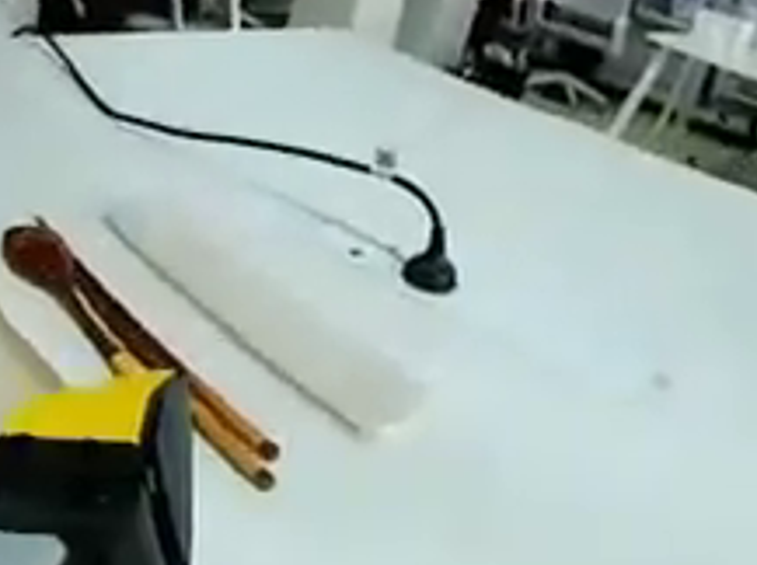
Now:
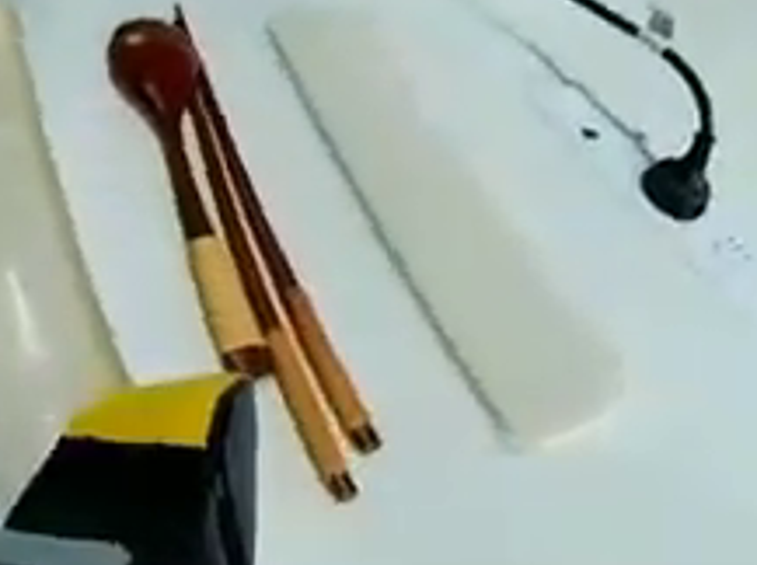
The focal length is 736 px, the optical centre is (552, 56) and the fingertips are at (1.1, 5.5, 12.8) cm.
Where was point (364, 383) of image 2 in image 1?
[253, 421]
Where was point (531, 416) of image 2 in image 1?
[372, 423]
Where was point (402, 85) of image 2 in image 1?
[212, 239]
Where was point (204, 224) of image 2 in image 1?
[112, 347]
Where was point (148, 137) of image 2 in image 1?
[50, 302]
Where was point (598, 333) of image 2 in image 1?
[406, 372]
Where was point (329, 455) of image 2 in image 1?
[245, 461]
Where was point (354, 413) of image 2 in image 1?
[256, 435]
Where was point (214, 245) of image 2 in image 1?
[125, 359]
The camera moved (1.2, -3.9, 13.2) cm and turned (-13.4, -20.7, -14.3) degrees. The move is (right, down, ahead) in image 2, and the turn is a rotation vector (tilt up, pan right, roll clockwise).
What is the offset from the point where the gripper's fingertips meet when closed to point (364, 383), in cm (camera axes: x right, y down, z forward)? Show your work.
Same point in image 1: (253, 421)
Lens distortion: too large to triangulate
Estimated depth: about 21.4 cm
Right of the camera: about -6.1 cm
Down from the camera: about 10.5 cm
From the fingertips = (right, down, depth) - fingertips = (-6.1, 10.5, 21.4) - (1.1, 5.5, 12.8) = (-7.2, 5.0, 8.6) cm
Is that point where the fingertips would close? no
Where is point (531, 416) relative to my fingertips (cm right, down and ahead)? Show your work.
Same point in image 1: (372, 423)
Lens distortion: significant, but it mostly cancels in the depth
Without the rotation = (372, 423) rotated by (13.4, 20.7, 14.3) degrees = (588, 201)
Parallax in y = 201 - 416 = -215 px
Pixels from centre = 201 - 56 = 145 px
Depth = (focal length * move down - pixels from centre * move ahead) / parallax = (736 * (-3.9) - 145 * 13.2) / (-215) = (-2870.4 - 1914) / (-215) = -4784.4 / (-215) = 22.3 cm
Right of the camera: about -0.7 cm
Down from the camera: about 12.0 cm
From the fingertips = (right, down, depth) - fingertips = (-0.7, 12.0, 22.3) - (1.1, 5.5, 12.8) = (-1.8, 6.5, 9.5) cm
Is that point where the fingertips would close? no
